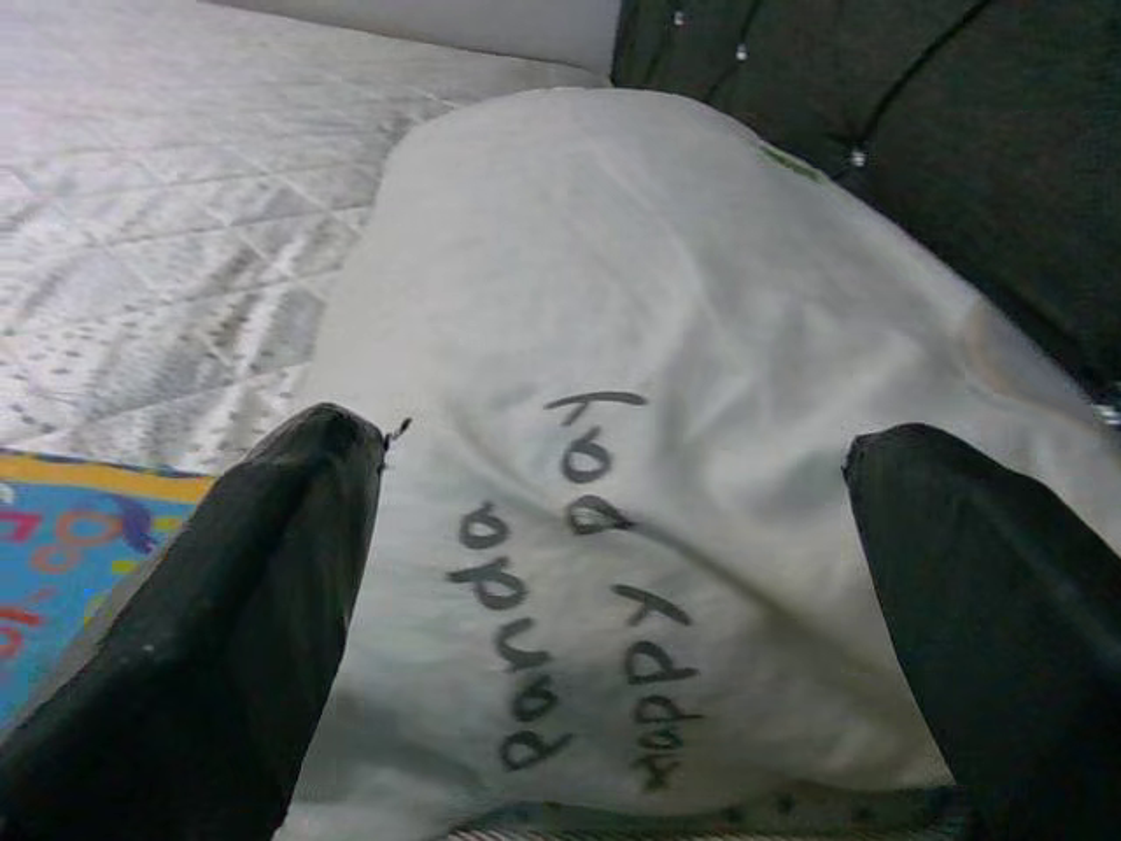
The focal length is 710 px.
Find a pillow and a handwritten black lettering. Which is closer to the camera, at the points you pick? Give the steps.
Pillow: pixel (640, 328), depth ≈ 26.0 cm
Handwritten black lettering: pixel (500, 591), depth ≈ 21.9 cm
Compare the depths: 21.9 < 26.0
Answer: handwritten black lettering
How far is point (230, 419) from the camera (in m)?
0.42
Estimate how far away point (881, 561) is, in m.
0.09
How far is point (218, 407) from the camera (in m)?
0.43
